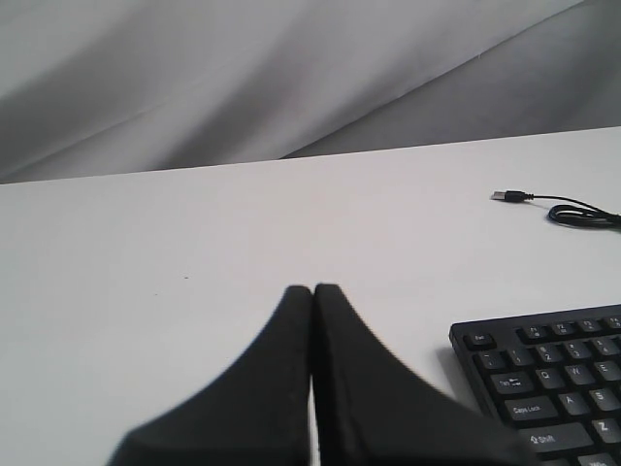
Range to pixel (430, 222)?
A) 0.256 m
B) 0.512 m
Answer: B) 0.512 m
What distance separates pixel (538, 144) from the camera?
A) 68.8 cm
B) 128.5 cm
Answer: A) 68.8 cm
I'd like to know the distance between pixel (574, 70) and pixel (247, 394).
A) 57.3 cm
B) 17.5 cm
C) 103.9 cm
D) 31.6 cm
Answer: C) 103.9 cm
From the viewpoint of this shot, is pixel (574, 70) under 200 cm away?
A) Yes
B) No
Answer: A) Yes
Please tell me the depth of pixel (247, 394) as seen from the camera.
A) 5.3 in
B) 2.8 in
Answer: B) 2.8 in
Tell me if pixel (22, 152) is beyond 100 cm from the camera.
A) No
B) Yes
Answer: A) No
